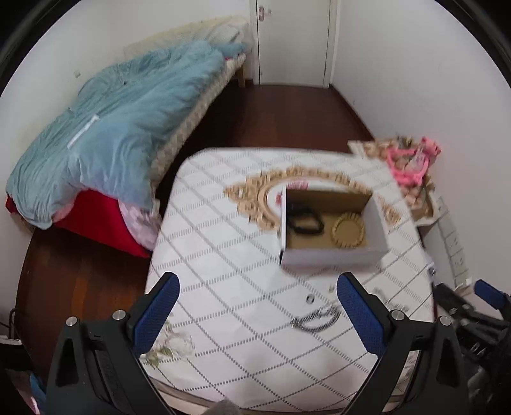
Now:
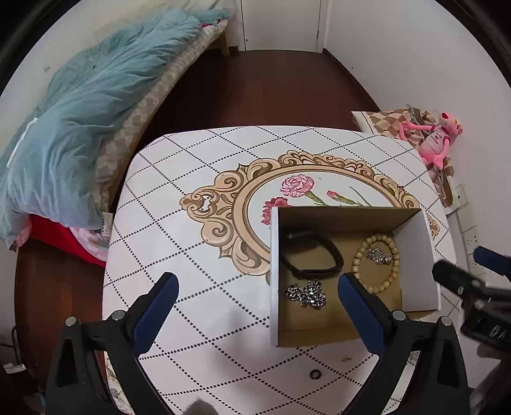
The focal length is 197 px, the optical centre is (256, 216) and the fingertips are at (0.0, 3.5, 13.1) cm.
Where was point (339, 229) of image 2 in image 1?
[324, 207]
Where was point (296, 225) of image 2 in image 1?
[297, 201]
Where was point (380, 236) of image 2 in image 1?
[350, 213]
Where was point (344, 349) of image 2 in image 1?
[328, 281]
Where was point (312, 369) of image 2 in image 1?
[307, 295]
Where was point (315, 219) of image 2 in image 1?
[308, 198]
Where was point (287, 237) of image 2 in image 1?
[291, 208]
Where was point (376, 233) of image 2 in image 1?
[348, 211]
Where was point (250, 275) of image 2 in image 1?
[267, 231]
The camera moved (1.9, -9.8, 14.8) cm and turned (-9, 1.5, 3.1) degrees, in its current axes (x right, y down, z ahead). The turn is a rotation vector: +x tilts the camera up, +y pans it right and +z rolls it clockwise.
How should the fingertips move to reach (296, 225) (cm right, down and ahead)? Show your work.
Match in image 1: (297, 201)
Lens distortion: small
Corrected for the turn = (297, 201) rotated by (9, -1.5, -3.1) degrees = (291, 167)
Disparity in y = 167 - 225 = -58 px
Pixels from centre = 167 - 216 = -49 px
Depth = (focal length * move down - pixels from centre * move ahead) / disparity = (197 * (-9.8) - (-49) * 14.8) / (-58) = (-1930.6 - (-725.2)) / (-58) = -1205.4 / (-58) = 20.8 cm
Right of the camera = (x - centre x) * depth / focal length = (296 - 256) * 20.8 / 197 = 4.2 cm
Down from the camera = (y - centre y) * depth / focal length = (225 - 216) * 20.8 / 197 = 1.0 cm
From the fingertips = (right, down, depth) - fingertips = (4.2, 1.0, 20.8) - (0.0, 3.5, 13.1) = (4.2, -2.5, 7.7) cm
Would the fingertips close on that exact spot? no
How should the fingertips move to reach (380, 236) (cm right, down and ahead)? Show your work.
Match in image 1: (350, 213)
Lens distortion: too large to triangulate
Estimated depth ≈ 22.0 cm
Right of the camera ≈ 16.2 cm
Down from the camera ≈ 2.6 cm
From the fingertips = (right, down, depth) - fingertips = (16.2, 2.6, 22.0) - (0.0, 3.5, 13.1) = (16.2, -0.9, 8.9) cm
Would the fingertips close on that exact spot? no
